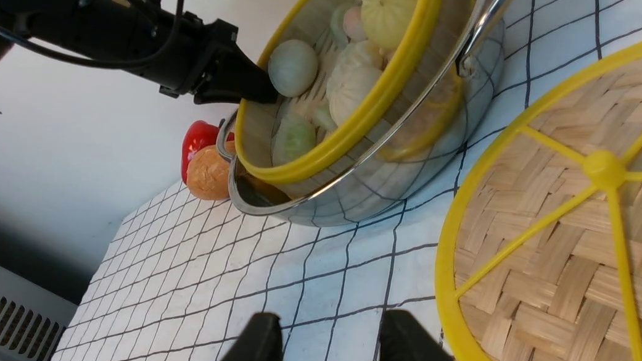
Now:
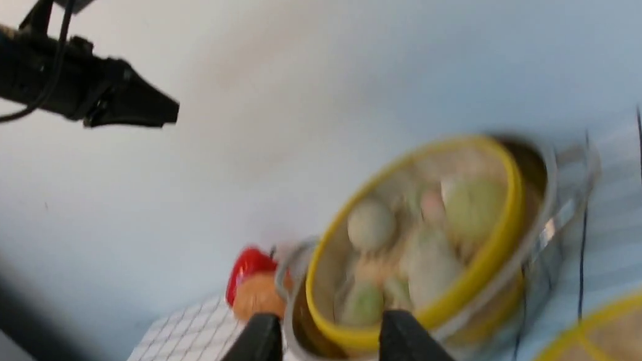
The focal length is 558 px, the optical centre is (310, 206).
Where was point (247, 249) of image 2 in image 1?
[194, 128]
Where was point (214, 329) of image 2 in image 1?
[179, 210]
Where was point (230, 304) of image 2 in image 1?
[185, 181]
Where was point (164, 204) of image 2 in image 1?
[98, 90]
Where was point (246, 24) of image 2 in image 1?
out of view
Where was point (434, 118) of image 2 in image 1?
out of view
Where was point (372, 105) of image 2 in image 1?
out of view
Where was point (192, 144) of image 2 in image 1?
hidden
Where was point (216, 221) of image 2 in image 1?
[157, 100]
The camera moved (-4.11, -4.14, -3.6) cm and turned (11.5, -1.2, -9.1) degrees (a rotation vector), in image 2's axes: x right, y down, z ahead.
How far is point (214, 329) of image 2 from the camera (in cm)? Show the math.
In image 1: (179, 210)
Lens distortion: small
Without the rotation = (179, 210) rotated by (-11.5, 1.2, 9.1) degrees = (181, 303)
Disparity in x = 181 - 214 = -33 px
Pixels from centre = 181 - 310 = -129 px
Depth = (focal length * move right - pixels from centre * move ahead) / disparity = (558 * (-4.11) - (-129) * (-3.6)) / (-33) = (-2293.38 - 464.4) / (-33) = -2757.78 / (-33) = 83.6 cm
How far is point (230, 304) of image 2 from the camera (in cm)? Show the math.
In image 1: (185, 181)
Lens distortion: small
Without the rotation = (185, 181) rotated by (-11.5, 1.2, 9.1) degrees = (193, 274)
Disparity in x = 193 - 230 = -37 px
Pixels from centre = 193 - 310 = -117 px
Depth = (focal length * move right - pixels from centre * move ahead) / disparity = (558 * (-4.11) - (-117) * (-3.6)) / (-37) = (-2293.38 - 421.2) / (-37) = -2714.58 / (-37) = 73.4 cm
